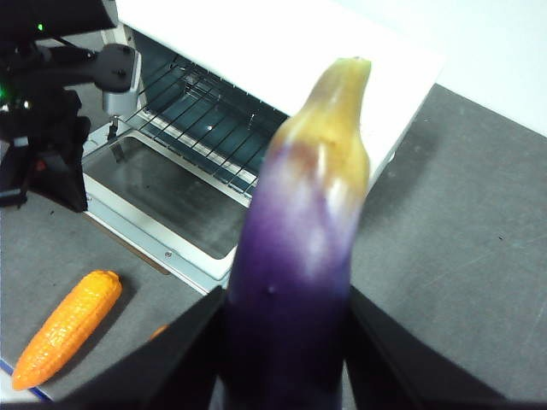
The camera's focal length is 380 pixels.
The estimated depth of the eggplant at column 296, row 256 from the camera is 9 centimeters.
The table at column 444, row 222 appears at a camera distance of 59 centimeters.
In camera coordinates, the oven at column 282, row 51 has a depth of 42 centimeters.
